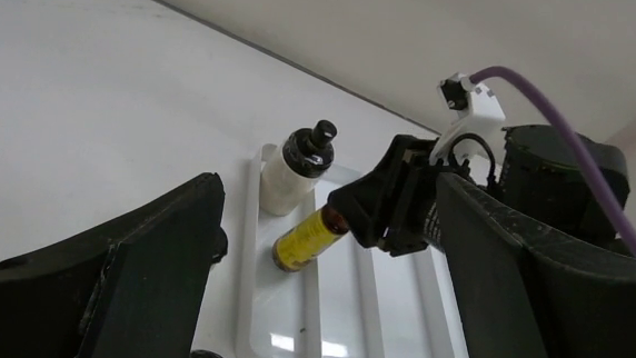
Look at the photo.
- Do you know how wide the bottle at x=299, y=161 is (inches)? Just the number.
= 2.3
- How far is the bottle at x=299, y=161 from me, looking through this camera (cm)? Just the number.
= 48.2
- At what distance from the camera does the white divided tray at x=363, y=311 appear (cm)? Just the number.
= 52.9
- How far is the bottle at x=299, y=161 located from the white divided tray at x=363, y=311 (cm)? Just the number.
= 20.5
